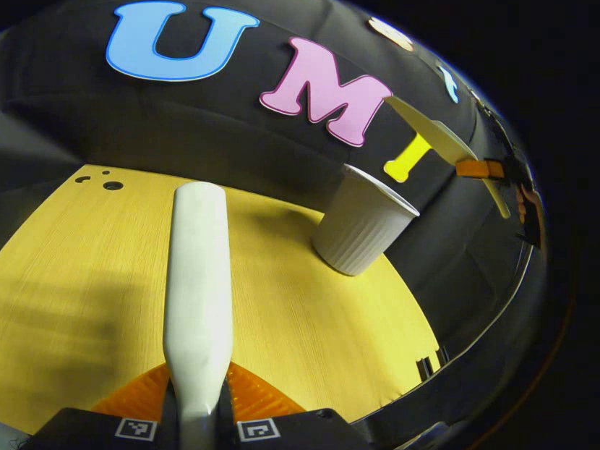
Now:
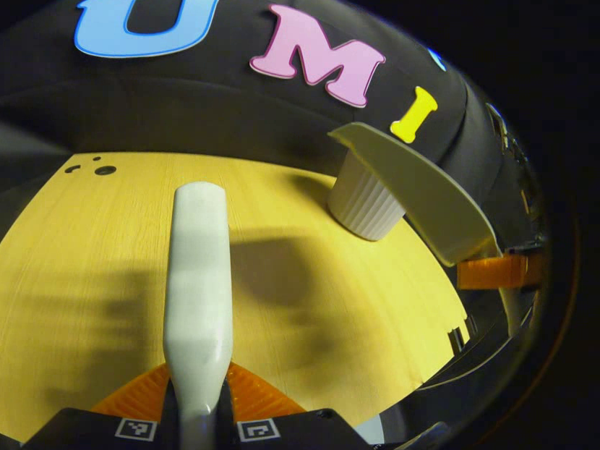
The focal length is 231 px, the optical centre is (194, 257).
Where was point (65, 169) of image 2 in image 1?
[75, 178]
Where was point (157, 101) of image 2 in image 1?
[170, 126]
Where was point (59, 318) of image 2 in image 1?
[59, 318]
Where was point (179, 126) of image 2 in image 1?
[187, 152]
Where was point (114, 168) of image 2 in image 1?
[121, 184]
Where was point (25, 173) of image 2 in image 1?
[35, 175]
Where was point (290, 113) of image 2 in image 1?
[291, 149]
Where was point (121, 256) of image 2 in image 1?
[120, 269]
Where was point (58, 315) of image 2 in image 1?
[59, 315]
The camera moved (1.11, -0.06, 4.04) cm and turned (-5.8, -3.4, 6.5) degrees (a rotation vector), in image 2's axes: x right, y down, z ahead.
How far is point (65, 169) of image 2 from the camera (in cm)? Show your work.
Same point in image 1: (75, 178)
Lens distortion: too large to triangulate
Depth by eye ≈ 51.9 cm
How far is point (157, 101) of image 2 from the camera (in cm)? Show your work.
Same point in image 1: (170, 126)
Lens distortion: too large to triangulate
Depth by eye ≈ 45.0 cm
